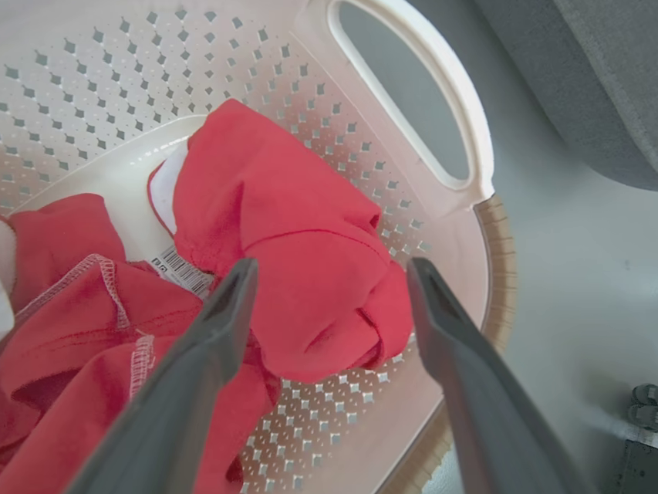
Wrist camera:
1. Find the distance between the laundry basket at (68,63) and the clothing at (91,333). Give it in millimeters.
129 millimetres.
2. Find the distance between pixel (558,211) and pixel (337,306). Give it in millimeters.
351 millimetres.
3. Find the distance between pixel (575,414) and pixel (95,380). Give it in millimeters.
438 millimetres.
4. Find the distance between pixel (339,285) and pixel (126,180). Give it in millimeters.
176 millimetres.
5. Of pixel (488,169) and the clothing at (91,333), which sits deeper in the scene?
The clothing at (91,333).
